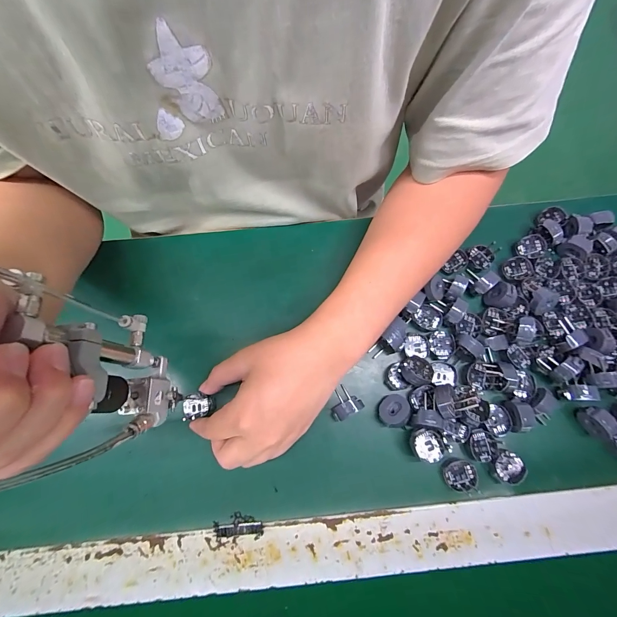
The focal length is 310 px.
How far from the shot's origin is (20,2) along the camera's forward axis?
0.152m

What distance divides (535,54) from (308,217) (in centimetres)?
21.5

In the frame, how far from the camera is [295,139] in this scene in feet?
0.782

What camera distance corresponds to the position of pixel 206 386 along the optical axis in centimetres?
29.1

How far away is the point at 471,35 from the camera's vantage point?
18.7cm

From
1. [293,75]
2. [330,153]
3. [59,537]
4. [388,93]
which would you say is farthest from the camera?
[59,537]

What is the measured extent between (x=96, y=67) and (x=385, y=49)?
0.558 feet

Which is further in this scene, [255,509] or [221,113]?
[255,509]

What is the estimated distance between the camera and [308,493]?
27.9 cm

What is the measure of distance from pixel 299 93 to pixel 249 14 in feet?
0.159

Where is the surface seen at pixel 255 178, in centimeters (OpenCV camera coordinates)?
(-4.9, -12.0, 28.2)

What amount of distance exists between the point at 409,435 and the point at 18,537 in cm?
36.8

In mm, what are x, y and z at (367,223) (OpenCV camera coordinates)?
(63, -89, 323)

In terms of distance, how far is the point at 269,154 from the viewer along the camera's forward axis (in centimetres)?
25.6

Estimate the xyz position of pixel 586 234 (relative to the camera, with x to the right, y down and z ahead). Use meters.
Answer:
(0.293, -0.078, 0.321)

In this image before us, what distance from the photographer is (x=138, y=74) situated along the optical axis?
0.184 m

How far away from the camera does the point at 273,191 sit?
29.8 cm

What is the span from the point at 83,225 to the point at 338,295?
0.254 m

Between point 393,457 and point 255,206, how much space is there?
28.1cm

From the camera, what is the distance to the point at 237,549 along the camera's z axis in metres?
0.269

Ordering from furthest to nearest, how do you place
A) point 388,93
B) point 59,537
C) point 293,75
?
point 59,537
point 388,93
point 293,75

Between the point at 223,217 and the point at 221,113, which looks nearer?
the point at 221,113

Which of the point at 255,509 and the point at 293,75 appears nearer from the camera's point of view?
the point at 293,75
